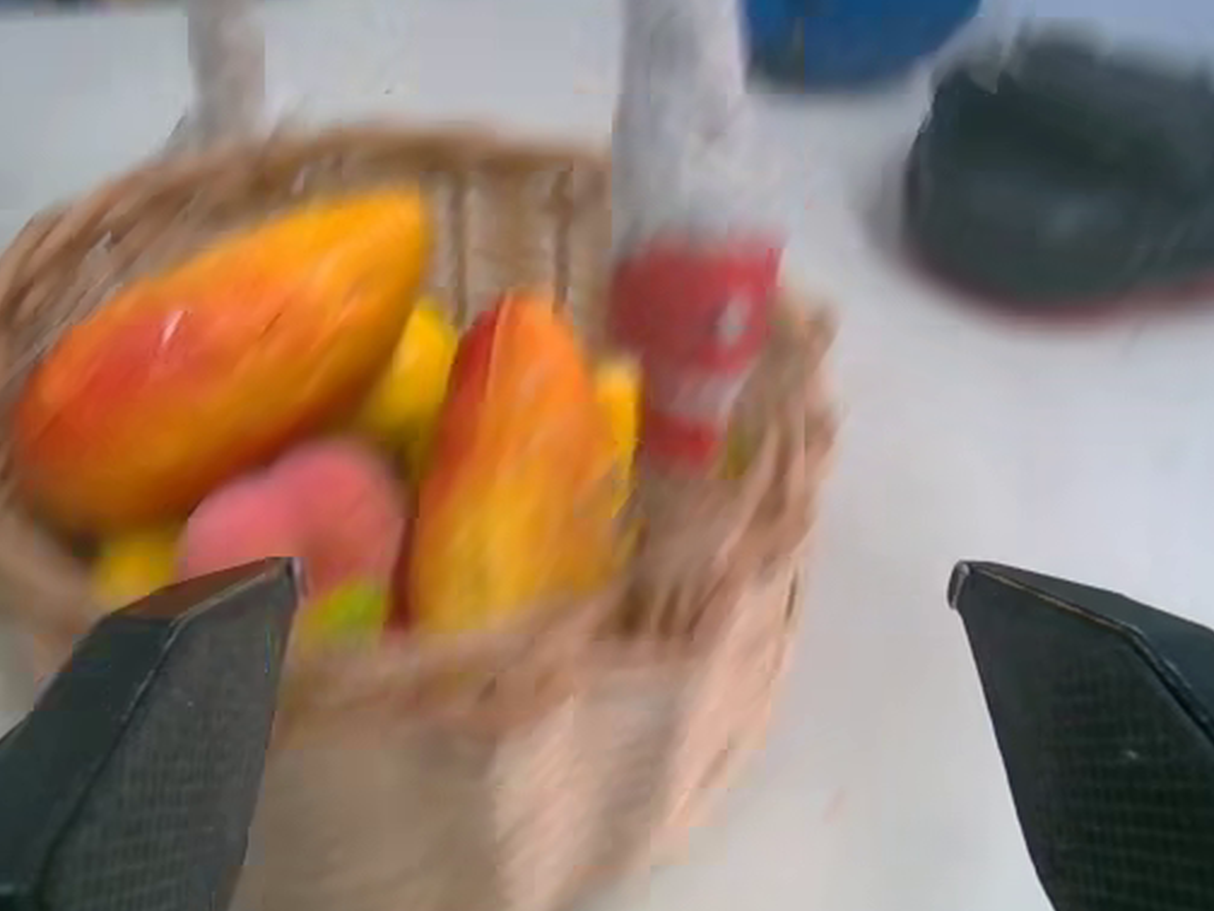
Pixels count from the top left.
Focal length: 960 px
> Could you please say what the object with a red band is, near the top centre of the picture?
It appears to be a clear bottle with a red label.
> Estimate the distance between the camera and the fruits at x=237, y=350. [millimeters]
203 millimeters.
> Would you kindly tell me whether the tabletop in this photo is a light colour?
Yes, it is.
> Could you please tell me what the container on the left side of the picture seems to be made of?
Woven wicker
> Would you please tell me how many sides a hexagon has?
A hexagon has six sides.
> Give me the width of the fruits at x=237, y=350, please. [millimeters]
47 millimeters.
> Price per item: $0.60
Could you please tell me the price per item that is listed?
$0.60
